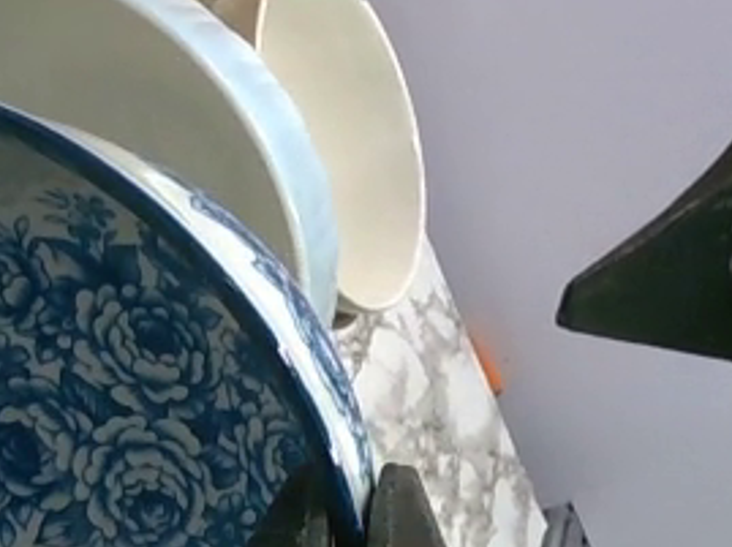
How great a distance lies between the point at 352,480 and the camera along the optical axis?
12.1cm

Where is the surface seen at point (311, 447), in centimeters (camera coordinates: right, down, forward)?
(-0.6, 1.9, 11.7)

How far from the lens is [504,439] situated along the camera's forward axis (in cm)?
73.2

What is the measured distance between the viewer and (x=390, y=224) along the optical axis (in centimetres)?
39.5

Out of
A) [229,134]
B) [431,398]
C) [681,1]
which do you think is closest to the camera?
[229,134]

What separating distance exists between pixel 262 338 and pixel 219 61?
8.5 centimetres

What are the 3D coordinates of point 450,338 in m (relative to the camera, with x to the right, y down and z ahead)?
(0.056, 0.043, 0.699)

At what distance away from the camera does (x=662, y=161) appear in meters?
0.728

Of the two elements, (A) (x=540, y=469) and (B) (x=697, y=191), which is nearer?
(B) (x=697, y=191)

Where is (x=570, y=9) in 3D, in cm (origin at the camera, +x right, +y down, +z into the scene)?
(13.7, -17.5, 72.2)

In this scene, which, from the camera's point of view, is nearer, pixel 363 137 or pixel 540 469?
pixel 363 137

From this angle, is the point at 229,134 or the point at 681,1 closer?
the point at 229,134

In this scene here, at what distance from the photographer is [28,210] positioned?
155 mm

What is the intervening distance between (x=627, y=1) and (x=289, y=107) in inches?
21.72

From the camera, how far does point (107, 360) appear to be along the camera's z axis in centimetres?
16.2

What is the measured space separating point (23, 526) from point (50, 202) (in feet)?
0.180

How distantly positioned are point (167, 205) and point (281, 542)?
40 millimetres

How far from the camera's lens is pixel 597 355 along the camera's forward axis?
77.1cm

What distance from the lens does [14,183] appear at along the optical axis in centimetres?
15.3

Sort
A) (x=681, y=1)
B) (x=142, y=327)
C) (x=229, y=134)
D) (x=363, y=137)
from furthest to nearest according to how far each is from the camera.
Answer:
(x=681, y=1) > (x=363, y=137) > (x=229, y=134) > (x=142, y=327)

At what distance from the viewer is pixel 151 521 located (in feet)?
0.541

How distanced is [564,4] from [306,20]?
1.284 ft

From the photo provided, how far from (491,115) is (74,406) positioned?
24.16 inches
